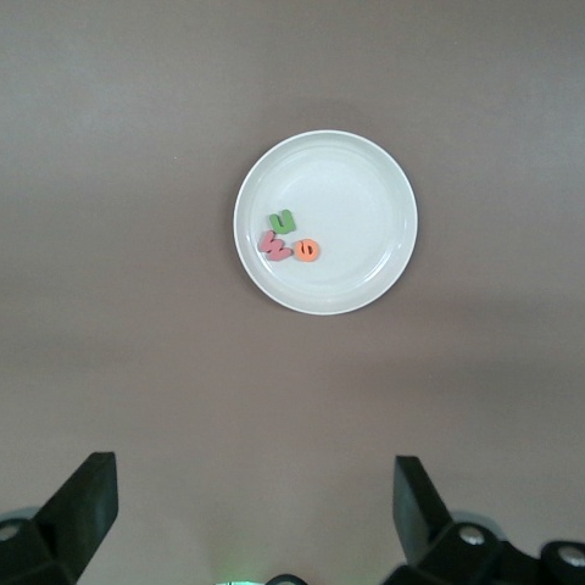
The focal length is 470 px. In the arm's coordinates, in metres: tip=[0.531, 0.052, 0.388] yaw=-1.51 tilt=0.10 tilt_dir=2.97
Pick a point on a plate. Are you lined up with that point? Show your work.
Plate: at (345, 191)
Going straight down, the gripper lands at: (285, 275)
Offset right in the picture ≈ 0.069 m
Offset up in the picture ≈ 0.093 m
Picture right, in the arm's axes = (cos(yaw), sin(yaw)) = (cos(-1.51), sin(-1.51)) = (0.061, -0.998)
Picture up, in the arm's axes = (-sin(yaw), cos(yaw)) = (0.998, 0.061)
Move = offset right · picture right + offset up · picture up = 0.069 · (0.061, -0.998) + 0.093 · (0.998, 0.061) = (0.097, -0.063) m
New position = tip + move = (0.531, 0.052) + (0.097, -0.063) = (0.628, -0.011) m
Length of the move = √(0.097² + (-0.063)²) = 0.116 m
Lined up (within 0.02 m)? 0.116 ≥ 0.02, so no
